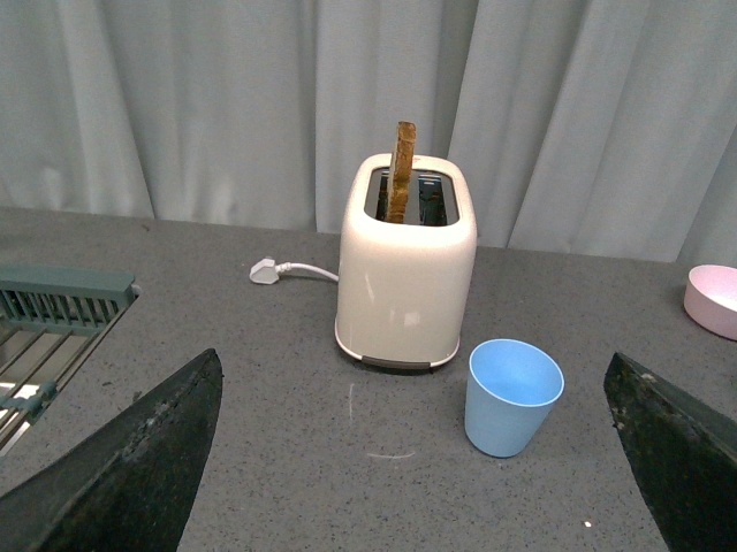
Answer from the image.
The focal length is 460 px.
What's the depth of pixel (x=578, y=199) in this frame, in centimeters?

Around 66.8 cm

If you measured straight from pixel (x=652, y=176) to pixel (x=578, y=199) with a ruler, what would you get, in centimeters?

Around 10.3 cm

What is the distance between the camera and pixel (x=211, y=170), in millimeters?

Around 719 mm

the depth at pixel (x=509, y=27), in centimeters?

Around 56.0 cm

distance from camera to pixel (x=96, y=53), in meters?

Around 0.608 m

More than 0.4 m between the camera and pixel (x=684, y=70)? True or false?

True

